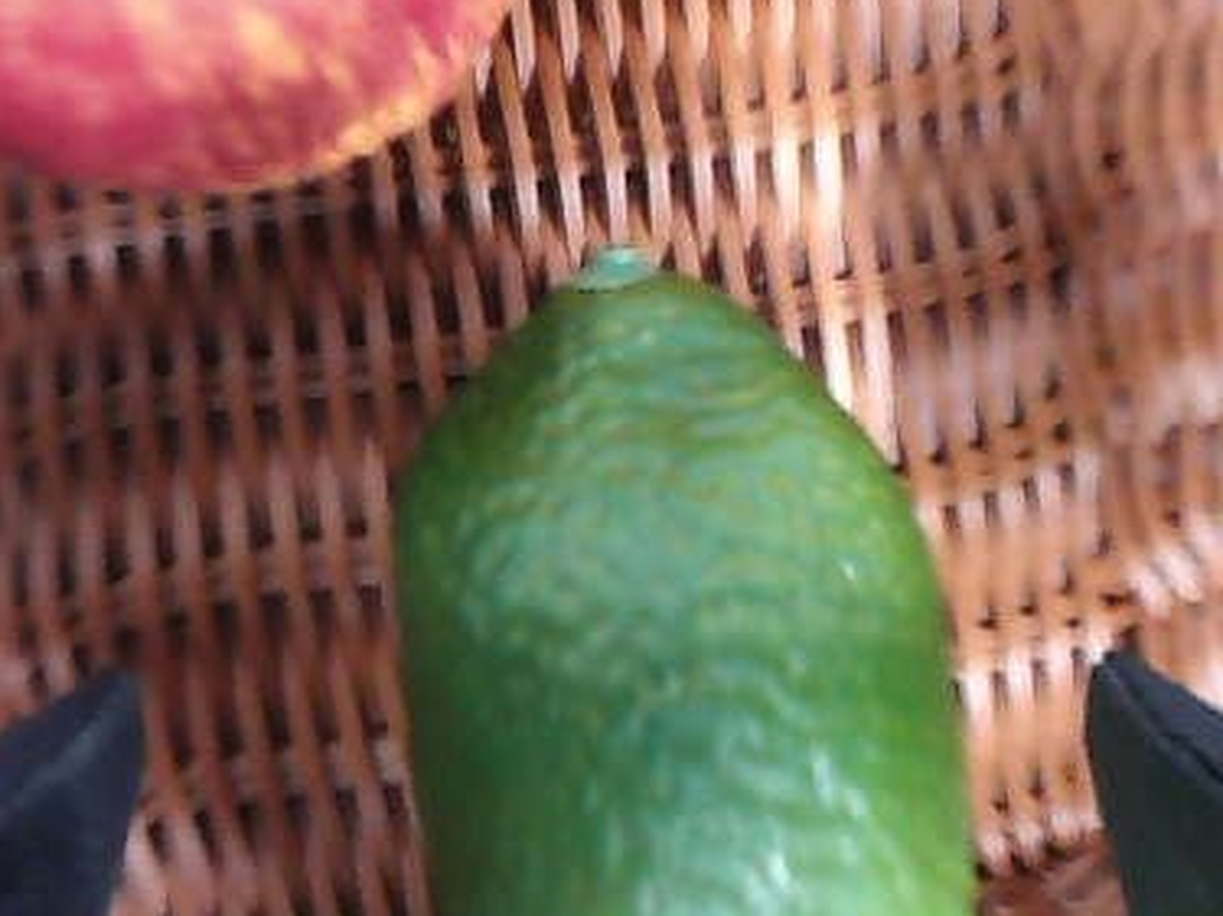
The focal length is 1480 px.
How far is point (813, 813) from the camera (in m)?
0.119
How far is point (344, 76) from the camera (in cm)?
12.0
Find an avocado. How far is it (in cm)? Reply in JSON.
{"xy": [679, 702], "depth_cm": 11.8}
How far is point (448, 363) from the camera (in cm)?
17.4
